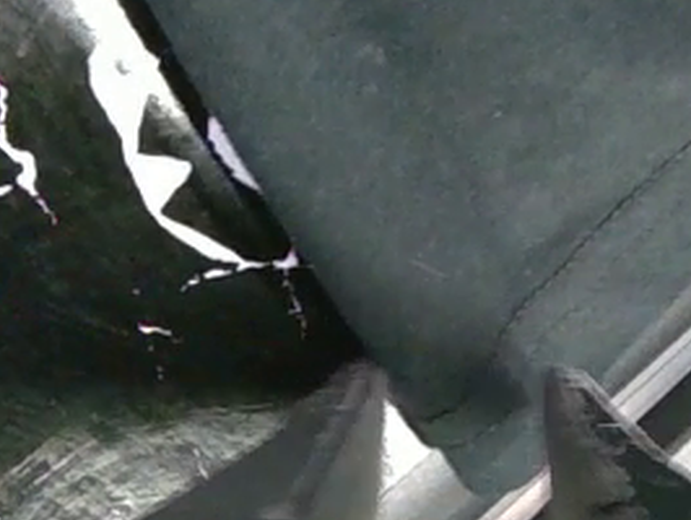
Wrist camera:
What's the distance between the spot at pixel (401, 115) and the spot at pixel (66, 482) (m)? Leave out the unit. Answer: 0.065
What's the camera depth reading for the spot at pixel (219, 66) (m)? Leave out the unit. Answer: 0.122
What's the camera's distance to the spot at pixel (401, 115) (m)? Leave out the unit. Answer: 0.137
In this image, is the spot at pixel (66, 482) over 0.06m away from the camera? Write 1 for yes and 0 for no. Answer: 1
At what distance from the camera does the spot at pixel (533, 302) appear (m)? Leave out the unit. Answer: 0.157
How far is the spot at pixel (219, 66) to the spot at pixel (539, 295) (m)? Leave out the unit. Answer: 0.064
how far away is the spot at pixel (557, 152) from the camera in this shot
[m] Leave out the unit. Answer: 0.151
